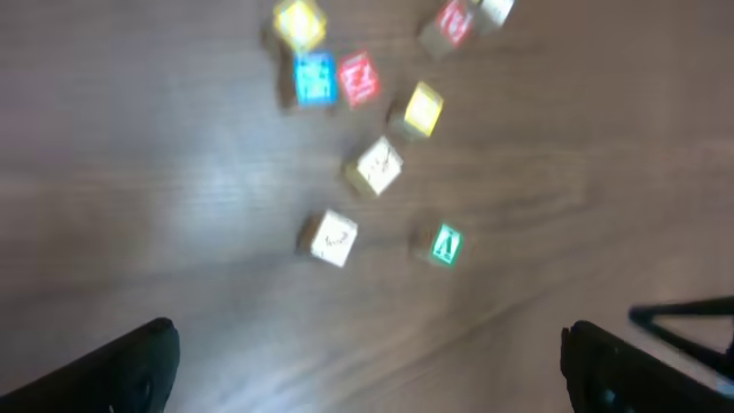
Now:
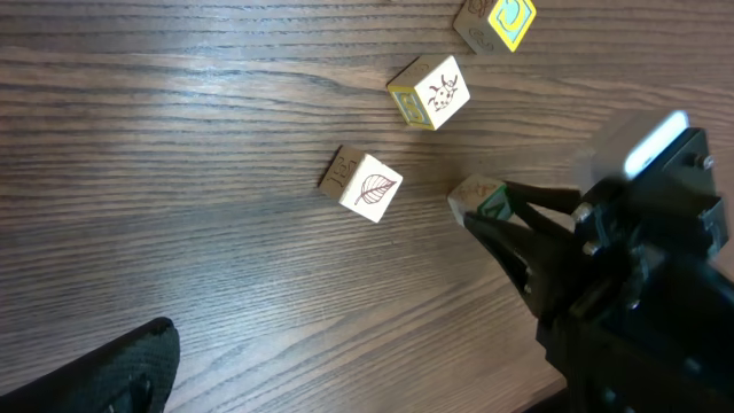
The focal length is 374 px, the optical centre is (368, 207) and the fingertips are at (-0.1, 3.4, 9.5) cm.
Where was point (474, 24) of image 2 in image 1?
[398, 121]
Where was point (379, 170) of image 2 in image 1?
[337, 227]
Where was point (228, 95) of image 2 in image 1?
[230, 185]
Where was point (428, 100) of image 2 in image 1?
[368, 175]
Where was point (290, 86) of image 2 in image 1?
[272, 175]
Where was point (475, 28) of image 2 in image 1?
[399, 123]
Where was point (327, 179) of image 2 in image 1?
[303, 239]
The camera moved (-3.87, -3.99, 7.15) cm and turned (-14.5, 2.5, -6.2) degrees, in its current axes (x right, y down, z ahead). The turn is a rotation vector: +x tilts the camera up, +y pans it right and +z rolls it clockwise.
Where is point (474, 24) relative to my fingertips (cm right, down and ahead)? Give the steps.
Same point in image 1: (398, 121)
Lens distortion: small
Without the rotation = (398, 121) rotated by (14.5, -2.5, 6.2) degrees = (399, 17)
Shift in x = 399 − 474 = -75 px
Pixels from centre = 399 − 368 = 31 px
Depth = (focal length × move right − pixels from centre × move ahead) ÷ shift = (374 × (-3.87) − 31 × 7.15) ÷ (-75) = (-1447.38 − 221.65) ÷ (-75) = -1669.03 ÷ (-75) = 22.3 cm
Right of the camera = (x − centre x) × depth ÷ focal length = (474 − 368) × 22.3 ÷ 374 = 6.3 cm
Down from the camera = (y − centre y) × depth ÷ focal length = (24 − 207) × 22.3 ÷ 374 = -10.9 cm
From the fingertips = (right, down, depth) − fingertips = (6.3, -10.9, 22.3) − (-0.1, 3.4, 9.5) = (6.4, -14.3, 12.8) cm
Between the fingers? no
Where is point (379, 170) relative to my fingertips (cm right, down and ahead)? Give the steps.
Same point in image 1: (337, 227)
Lens distortion: small
Without the rotation = (337, 227) rotated by (14.5, -2.5, 6.2) degrees = (323, 127)
Shift in x = 323 − 379 = -56 px
Pixels from centre = 323 − 368 = -45 px
Depth = (focal length × move right − pixels from centre × move ahead) ÷ shift = (374 × (-3.87) − (-45) × 7.15) ÷ (-56) = (-1447.38 − (-321.75)) ÷ (-56) = -1125.63 ÷ (-56) = 20.1 cm
Right of the camera = (x − centre x) × depth ÷ focal length = (379 − 368) × 20.1 ÷ 374 = 0.6 cm
Down from the camera = (y − centre y) × depth ÷ focal length = (170 − 207) × 20.1 ÷ 374 = -2.0 cm
From the fingertips = (right, down, depth) − fingertips = (0.6, -2.0, 20.1) − (-0.1, 3.4, 9.5) = (0.7, -5.4, 10.6) cm
Between the fingers? no
